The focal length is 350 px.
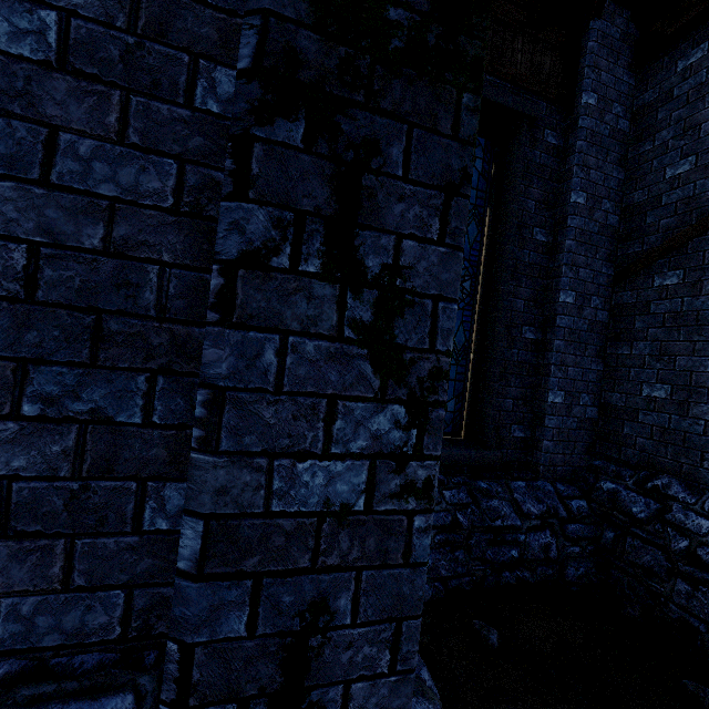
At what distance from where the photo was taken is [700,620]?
147 inches

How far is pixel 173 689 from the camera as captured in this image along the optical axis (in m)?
1.03

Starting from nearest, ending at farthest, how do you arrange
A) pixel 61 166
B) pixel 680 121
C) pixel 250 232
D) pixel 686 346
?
pixel 250 232
pixel 61 166
pixel 686 346
pixel 680 121

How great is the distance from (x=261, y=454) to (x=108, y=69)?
1362 millimetres

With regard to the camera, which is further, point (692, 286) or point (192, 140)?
point (692, 286)

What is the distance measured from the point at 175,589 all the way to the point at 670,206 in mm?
6887

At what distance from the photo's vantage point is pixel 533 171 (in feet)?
17.5

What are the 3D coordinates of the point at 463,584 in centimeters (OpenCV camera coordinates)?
(132, 279, 430)

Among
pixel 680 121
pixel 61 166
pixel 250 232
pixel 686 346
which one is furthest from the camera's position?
pixel 680 121

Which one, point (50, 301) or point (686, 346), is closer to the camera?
point (50, 301)

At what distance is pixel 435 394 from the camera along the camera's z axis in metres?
1.24

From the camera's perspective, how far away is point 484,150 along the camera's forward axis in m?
5.43

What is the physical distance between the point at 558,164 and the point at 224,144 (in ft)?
19.6

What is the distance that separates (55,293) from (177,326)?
37cm

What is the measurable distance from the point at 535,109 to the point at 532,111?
0.24 ft

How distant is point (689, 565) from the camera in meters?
3.91

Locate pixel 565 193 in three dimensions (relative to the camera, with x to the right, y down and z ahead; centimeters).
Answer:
(320, -244, 537)

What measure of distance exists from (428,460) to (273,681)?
2.73 feet

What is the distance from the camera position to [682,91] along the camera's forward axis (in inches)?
196

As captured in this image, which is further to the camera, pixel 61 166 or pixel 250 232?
pixel 61 166

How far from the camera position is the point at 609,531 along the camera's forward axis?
15.5 ft

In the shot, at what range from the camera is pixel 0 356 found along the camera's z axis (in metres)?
1.11

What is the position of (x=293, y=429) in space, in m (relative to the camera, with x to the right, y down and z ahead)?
(-0.19, 0.23, 1.10)
